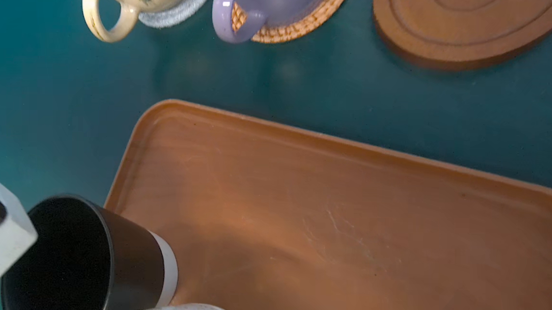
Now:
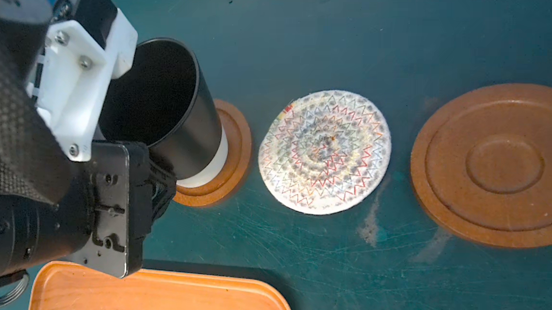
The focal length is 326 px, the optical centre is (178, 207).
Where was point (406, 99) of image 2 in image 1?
out of view
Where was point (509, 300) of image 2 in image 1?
out of view
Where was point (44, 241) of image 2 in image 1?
moved
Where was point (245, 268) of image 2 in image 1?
[507, 171]
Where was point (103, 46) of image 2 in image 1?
moved
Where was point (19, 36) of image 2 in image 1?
moved
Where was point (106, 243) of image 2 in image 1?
moved
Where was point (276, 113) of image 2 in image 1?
out of view
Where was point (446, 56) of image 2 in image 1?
out of view
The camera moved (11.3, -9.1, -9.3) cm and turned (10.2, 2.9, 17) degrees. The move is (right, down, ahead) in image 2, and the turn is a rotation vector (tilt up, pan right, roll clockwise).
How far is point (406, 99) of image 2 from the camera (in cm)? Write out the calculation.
Same point in image 1: out of view, so can't triangulate
Depth by eye ≈ 26.8 cm
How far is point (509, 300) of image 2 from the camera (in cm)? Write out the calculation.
Same point in image 1: out of view, so can't triangulate
Depth by eye ≈ 21.6 cm
